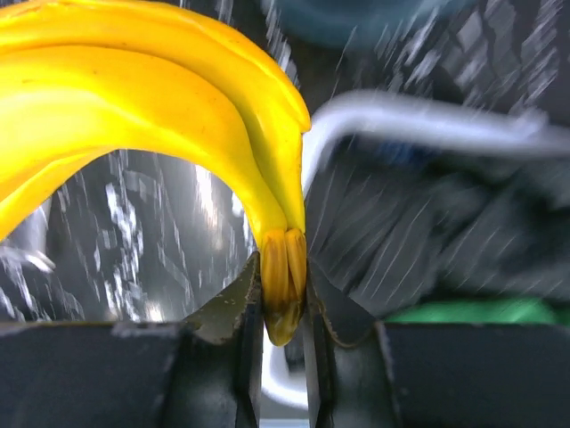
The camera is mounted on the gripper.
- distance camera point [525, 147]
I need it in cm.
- ~20.8 centimeters
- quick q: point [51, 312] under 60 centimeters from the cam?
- Yes
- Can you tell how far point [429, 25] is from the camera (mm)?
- ~272 millimeters
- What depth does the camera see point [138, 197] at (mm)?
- ~353 millimeters
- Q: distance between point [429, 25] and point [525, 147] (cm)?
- ~13.0 centimeters
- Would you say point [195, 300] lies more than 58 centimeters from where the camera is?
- No
